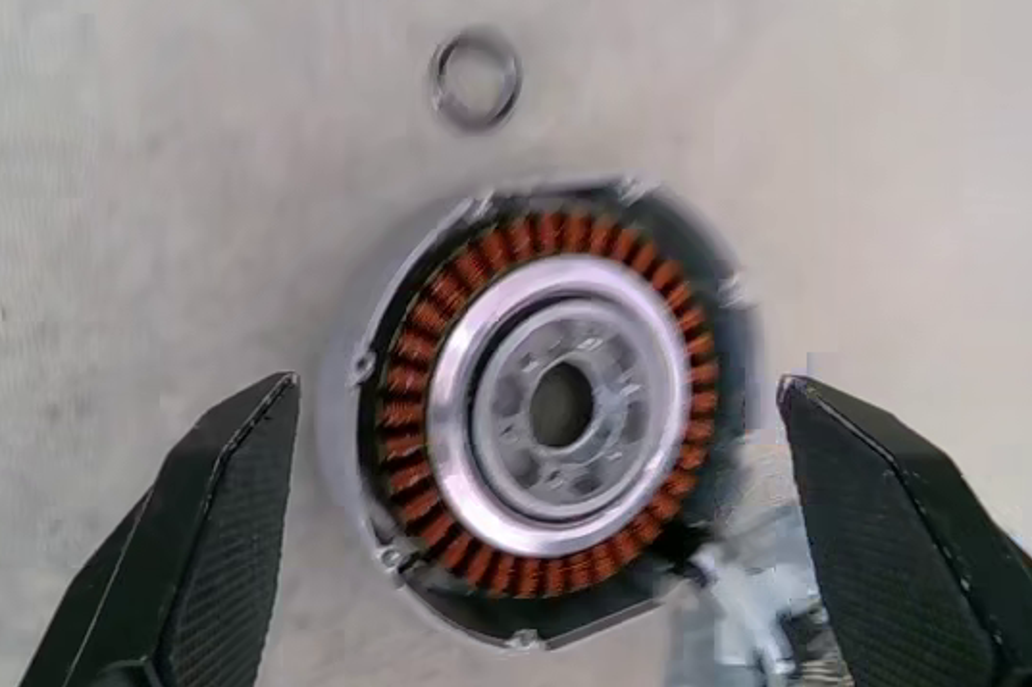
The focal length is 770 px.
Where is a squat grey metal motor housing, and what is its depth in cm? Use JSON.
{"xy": [491, 618], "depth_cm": 14.1}
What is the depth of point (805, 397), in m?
0.098
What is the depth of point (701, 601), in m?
0.147
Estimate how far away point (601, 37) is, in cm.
17.3
